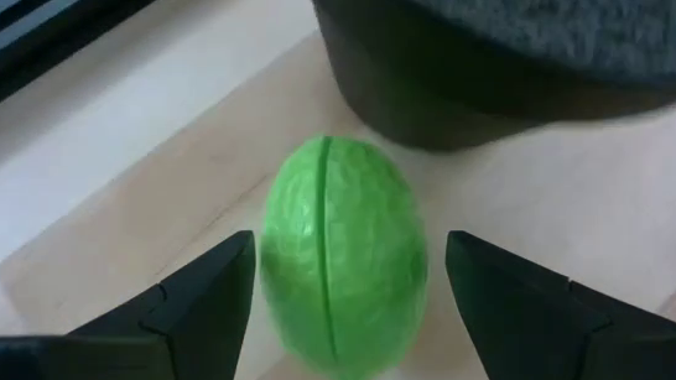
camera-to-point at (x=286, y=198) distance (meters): 0.110
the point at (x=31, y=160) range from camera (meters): 0.148
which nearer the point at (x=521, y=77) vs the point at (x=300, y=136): point at (x=521, y=77)
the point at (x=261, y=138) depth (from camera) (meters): 0.155
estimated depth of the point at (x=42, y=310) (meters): 0.137
